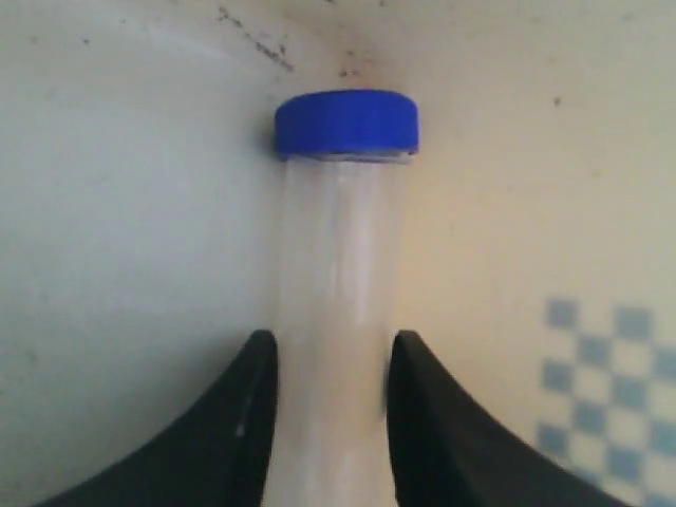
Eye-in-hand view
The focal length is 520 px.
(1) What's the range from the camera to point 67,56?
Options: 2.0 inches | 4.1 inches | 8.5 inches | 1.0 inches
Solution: 4.1 inches
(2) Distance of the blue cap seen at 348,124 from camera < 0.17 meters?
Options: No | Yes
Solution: Yes
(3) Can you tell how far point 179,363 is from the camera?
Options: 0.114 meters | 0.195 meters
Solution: 0.114 meters
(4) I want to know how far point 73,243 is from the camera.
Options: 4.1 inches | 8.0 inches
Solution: 4.1 inches
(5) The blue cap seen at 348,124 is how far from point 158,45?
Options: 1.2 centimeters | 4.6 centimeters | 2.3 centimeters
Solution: 4.6 centimeters
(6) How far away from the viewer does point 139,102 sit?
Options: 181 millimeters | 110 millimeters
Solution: 110 millimeters
